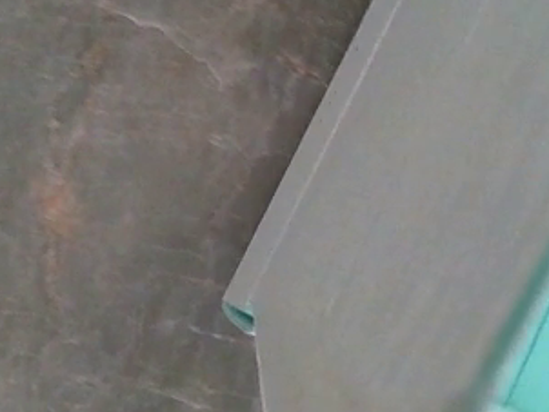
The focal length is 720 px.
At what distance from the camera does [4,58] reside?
0.703 feet

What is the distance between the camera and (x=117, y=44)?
0.219 m

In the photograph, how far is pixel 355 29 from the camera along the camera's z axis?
231mm

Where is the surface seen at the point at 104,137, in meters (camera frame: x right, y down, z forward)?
(-0.051, -0.020, 0.216)

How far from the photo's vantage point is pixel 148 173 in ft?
0.713

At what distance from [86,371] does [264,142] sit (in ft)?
0.285

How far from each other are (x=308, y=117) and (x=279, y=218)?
34 millimetres

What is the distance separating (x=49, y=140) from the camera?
214 mm

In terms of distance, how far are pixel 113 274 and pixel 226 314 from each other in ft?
0.117

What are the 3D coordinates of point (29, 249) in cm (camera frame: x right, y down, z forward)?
(-7.1, 1.3, 21.0)

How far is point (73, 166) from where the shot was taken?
21.4 cm

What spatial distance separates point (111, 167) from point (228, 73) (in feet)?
0.150

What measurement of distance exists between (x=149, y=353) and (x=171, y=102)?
0.076 metres

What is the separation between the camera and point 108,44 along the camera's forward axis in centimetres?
21.9

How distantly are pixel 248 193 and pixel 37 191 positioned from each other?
0.062 m

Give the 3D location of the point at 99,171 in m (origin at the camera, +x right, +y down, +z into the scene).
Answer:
(-0.052, -0.010, 0.215)

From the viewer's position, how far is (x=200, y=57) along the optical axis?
0.223m

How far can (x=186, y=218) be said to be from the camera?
218 mm
